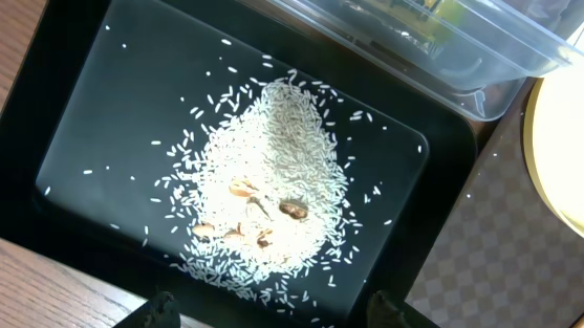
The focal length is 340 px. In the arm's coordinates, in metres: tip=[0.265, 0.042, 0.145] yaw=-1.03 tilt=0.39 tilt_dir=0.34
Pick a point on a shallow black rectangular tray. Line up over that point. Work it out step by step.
Shallow black rectangular tray: at (20, 216)
Going straight down, the gripper lands at: (252, 220)
Error right in the picture ≈ -0.154 m
Error up in the picture ≈ 0.004 m
Picture right, in the arm's axes = (cos(yaw), sin(yaw)) = (cos(-1.03), sin(-1.03)) = (0.515, -0.857)
Picture up, in the arm's axes = (-sin(yaw), cos(yaw)) = (0.857, 0.515)
Move = error right × picture right + error up × picture up = -0.154 × (0.515, -0.857) + 0.004 × (0.857, 0.515) = (-0.076, 0.134) m
Goal = tip + move = (0.265, 0.042) + (-0.076, 0.134) = (0.189, 0.176) m
Length of the move = √((-0.076)² + 0.134²) = 0.154 m
Lined up already (within 0.02 m)? 0.154 ≥ 0.02, so no
